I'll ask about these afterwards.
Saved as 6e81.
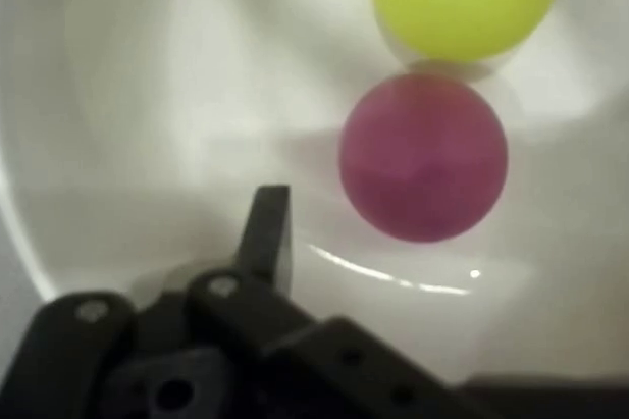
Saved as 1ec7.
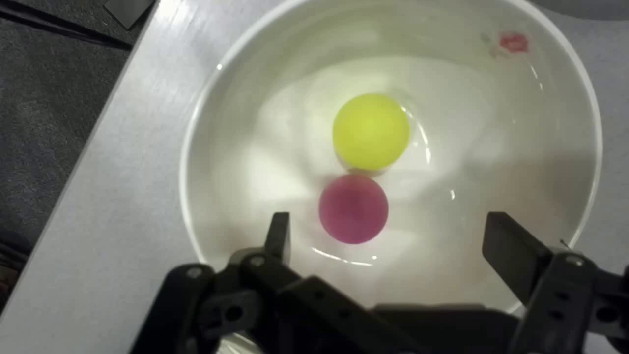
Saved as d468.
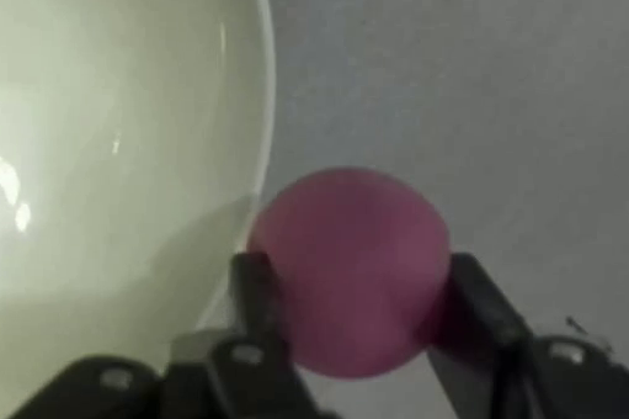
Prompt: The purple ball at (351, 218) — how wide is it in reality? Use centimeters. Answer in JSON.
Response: {"result_cm": 3.6}

